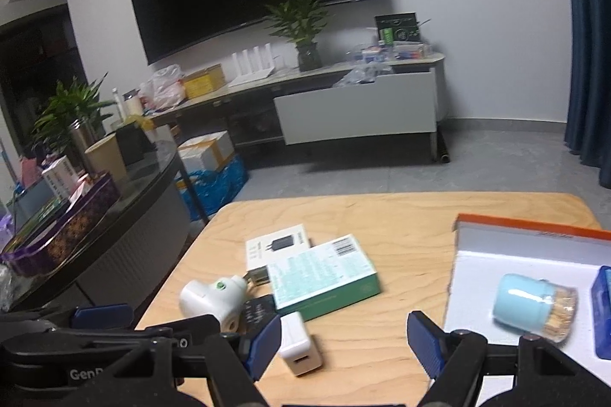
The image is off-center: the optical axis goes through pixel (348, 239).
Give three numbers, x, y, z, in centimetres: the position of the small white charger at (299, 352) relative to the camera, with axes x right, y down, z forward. (-3.5, 8.5, 23.8)
